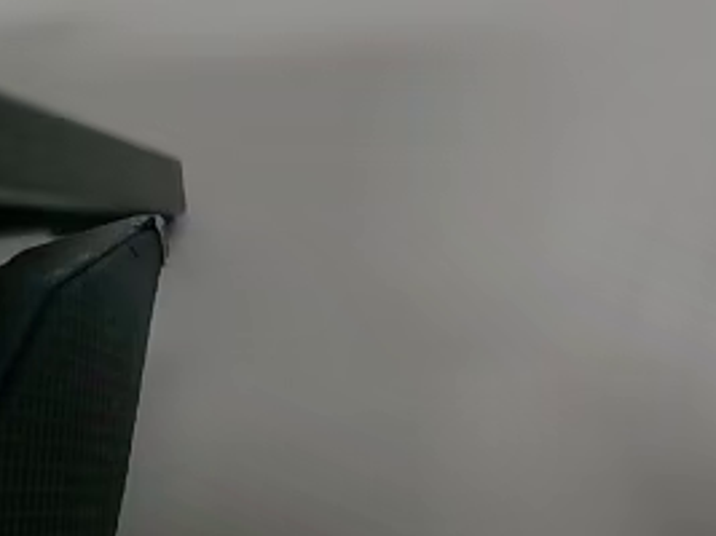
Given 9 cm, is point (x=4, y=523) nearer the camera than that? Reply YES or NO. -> YES.
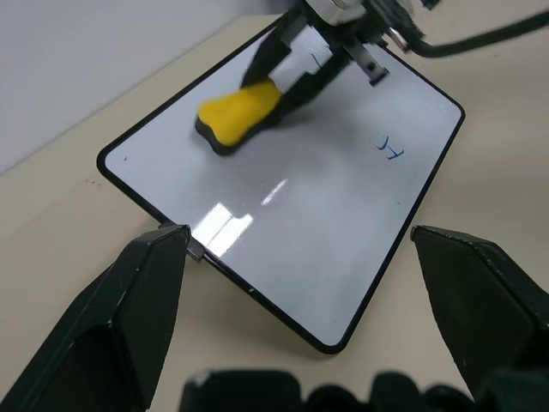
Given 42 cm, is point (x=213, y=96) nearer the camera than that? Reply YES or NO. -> YES.
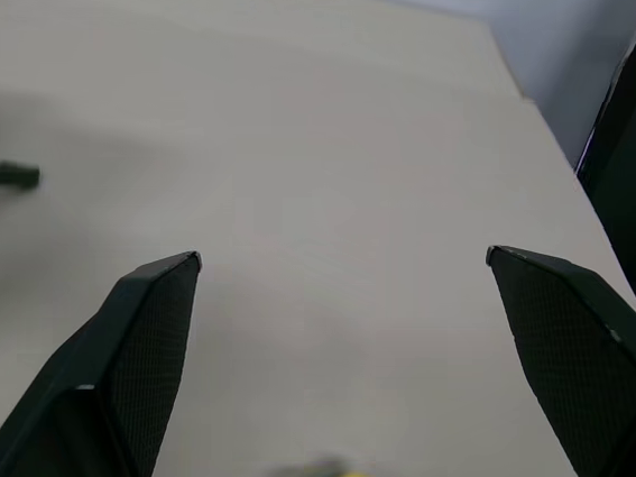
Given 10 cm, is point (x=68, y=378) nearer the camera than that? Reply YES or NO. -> YES.
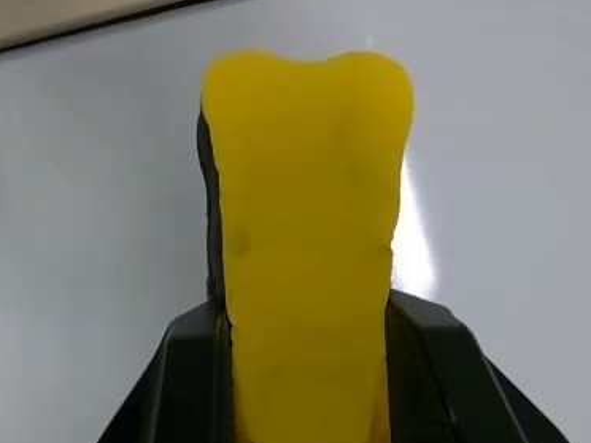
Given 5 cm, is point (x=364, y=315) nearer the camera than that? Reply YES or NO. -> NO.
